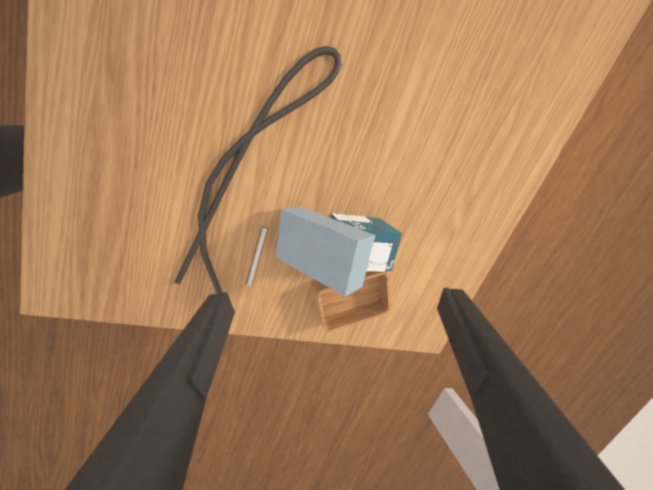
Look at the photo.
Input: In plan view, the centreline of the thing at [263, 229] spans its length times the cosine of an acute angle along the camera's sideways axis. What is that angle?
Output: Approximately 70°.
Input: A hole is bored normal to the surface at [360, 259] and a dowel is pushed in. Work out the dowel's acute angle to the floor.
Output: Approximately 56°.
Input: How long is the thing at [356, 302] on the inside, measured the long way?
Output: Approximately 88 millimeters.
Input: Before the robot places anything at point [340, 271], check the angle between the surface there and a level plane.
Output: Approximately 56°.
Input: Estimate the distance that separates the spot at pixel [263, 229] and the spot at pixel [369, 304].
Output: Approximately 189 millimeters.
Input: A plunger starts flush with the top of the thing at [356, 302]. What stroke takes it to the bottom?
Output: Approximately 26 millimeters.
